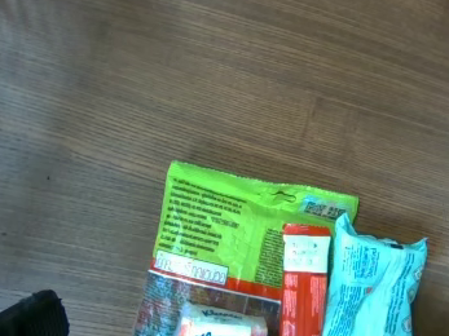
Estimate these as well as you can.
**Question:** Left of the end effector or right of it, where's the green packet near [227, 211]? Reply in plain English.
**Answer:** With respect to the fingers, the green packet near [227, 211] is located on the left.

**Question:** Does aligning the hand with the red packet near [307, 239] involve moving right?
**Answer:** Yes

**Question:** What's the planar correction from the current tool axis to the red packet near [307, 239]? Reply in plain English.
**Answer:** To line the gripper up with the red packet near [307, 239] in its own frame, it should move 2.1 cm right and 10.1 cm down.

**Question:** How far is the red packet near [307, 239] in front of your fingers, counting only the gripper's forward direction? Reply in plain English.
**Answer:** The approach-axis offset between the TCP and the red packet near [307, 239] is 16.6 cm.

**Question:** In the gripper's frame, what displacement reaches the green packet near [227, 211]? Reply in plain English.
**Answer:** The TCP reaches the green packet near [227, 211] after a tool-frame translation of 3.4 cm left, 8.2 cm down and 17.2 cm forward.

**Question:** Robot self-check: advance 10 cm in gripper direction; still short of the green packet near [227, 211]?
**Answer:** Yes

